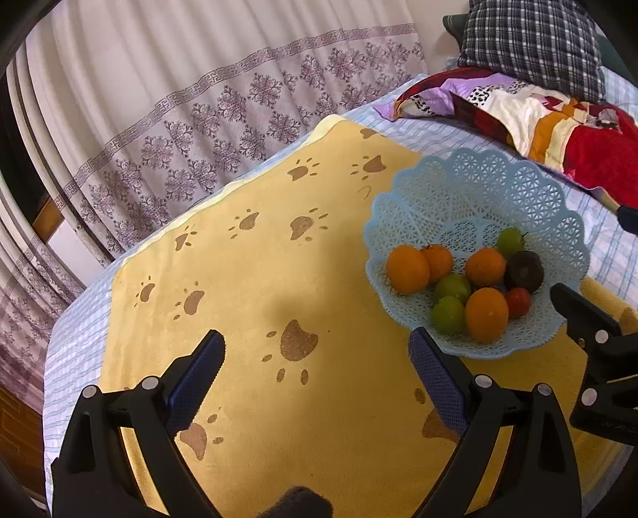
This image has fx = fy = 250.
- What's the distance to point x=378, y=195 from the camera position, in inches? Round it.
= 9
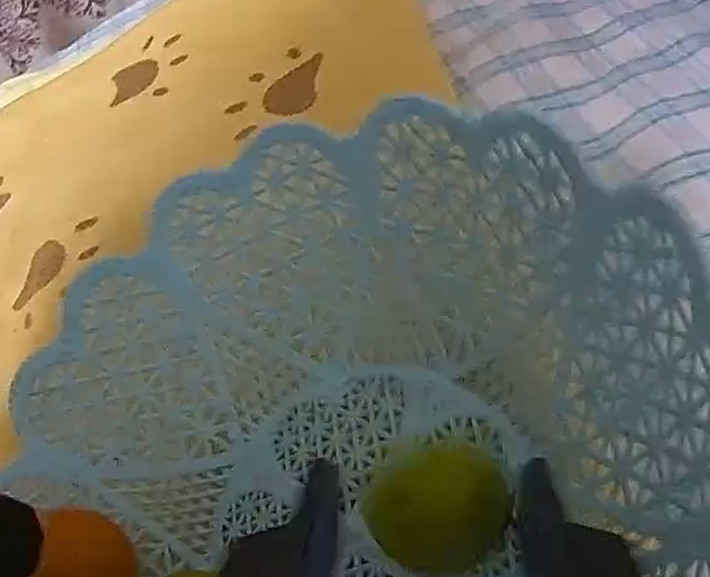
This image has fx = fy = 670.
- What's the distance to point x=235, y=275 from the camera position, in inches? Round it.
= 9
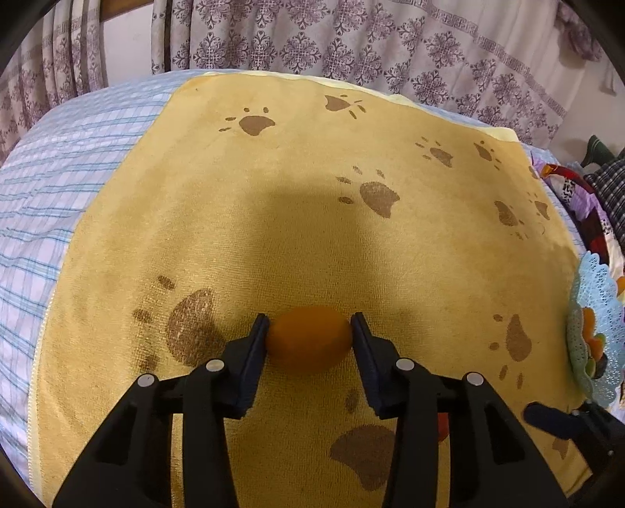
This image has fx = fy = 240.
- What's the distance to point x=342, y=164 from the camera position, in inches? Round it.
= 8
